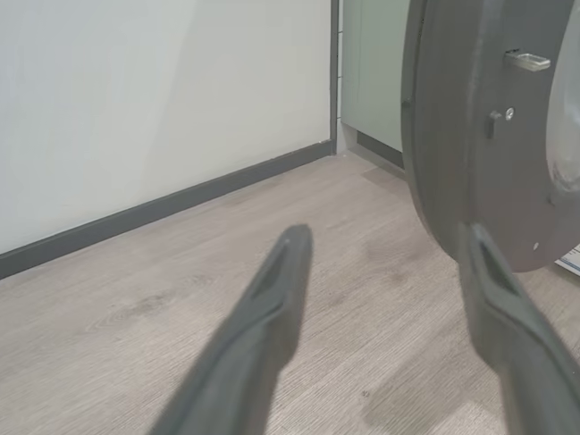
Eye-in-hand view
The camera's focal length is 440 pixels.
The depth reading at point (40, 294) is 84.2 centimetres.
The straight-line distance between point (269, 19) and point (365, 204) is 43.4 centimetres.
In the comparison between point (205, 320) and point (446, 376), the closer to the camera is point (446, 376).
